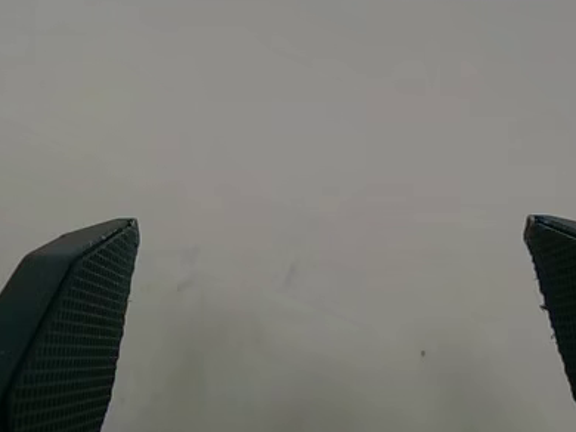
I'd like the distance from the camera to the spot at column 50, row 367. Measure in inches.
2.7 in
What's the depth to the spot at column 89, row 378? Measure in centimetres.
8.0 cm
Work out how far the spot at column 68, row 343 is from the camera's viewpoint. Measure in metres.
0.073 m
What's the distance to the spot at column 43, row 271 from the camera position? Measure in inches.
2.9 in
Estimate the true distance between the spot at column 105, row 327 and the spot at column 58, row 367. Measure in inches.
0.7 in
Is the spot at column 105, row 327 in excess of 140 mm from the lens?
no
